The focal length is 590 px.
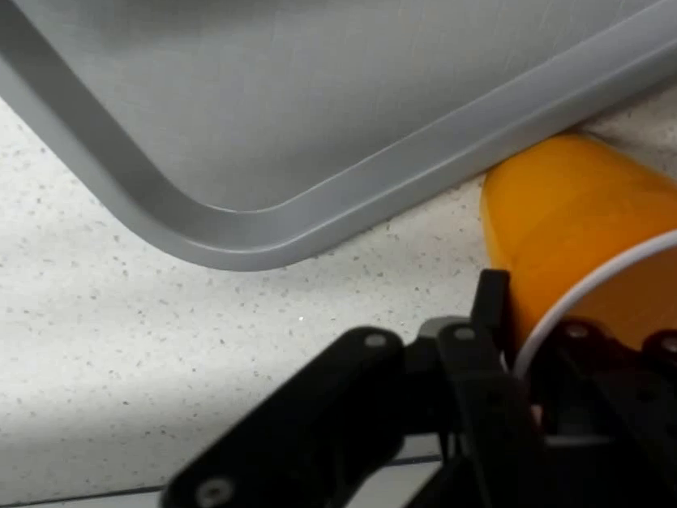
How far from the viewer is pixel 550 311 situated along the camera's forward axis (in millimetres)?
126

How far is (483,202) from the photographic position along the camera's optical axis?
219 millimetres

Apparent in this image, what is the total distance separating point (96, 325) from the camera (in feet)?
0.982

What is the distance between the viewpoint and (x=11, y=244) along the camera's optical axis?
278 millimetres

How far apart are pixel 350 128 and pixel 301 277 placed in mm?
77

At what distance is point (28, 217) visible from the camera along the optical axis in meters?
0.269

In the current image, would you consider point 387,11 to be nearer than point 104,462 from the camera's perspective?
Yes

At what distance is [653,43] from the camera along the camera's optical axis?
0.618 feet

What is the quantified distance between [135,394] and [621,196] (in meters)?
0.268

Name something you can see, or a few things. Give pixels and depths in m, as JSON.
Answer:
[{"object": "orange cup", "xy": [576, 210], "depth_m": 0.146}]

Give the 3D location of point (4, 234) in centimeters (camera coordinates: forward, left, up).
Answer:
(27.5, 14.5, 0.9)

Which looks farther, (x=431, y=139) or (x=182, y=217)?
(x=182, y=217)

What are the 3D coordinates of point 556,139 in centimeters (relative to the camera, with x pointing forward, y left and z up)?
(20.4, -7.8, 4.1)

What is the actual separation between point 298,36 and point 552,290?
0.132m

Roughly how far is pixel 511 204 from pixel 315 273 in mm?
111

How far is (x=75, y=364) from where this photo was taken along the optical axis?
12.40 inches

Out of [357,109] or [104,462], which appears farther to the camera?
[104,462]

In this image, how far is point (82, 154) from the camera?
232 mm
